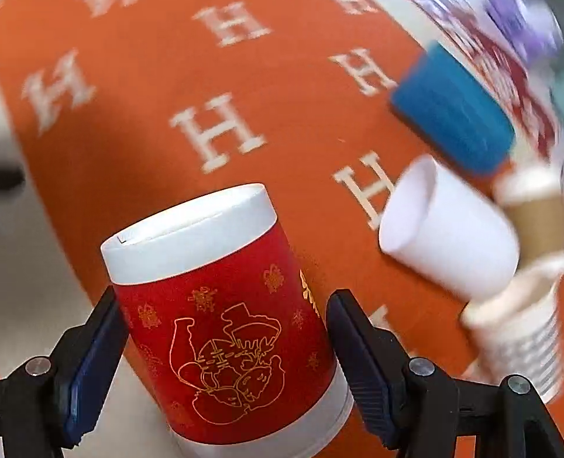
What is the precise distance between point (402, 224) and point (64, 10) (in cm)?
29.4

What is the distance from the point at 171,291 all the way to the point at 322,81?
0.214 meters

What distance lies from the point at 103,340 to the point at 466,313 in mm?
211

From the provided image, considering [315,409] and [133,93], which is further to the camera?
[133,93]

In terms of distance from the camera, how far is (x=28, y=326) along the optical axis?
0.146 m

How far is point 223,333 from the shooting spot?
87mm

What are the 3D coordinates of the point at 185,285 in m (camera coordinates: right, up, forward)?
(-0.023, -0.014, 0.085)

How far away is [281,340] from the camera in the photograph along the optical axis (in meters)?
0.094

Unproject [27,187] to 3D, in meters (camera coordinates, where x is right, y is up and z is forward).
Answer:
(-0.143, 0.022, 0.165)

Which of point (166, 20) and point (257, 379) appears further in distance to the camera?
point (166, 20)

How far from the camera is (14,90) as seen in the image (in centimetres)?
17.7

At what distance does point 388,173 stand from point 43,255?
0.222 meters

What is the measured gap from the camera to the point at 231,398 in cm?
8.9

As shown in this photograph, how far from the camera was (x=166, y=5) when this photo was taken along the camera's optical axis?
0.769ft

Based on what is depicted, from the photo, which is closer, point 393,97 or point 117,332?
point 117,332

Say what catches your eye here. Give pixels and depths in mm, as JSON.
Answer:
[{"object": "red cup", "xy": [222, 331], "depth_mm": 87}]

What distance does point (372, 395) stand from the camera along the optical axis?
8.0 centimetres

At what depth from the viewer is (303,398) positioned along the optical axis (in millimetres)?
97
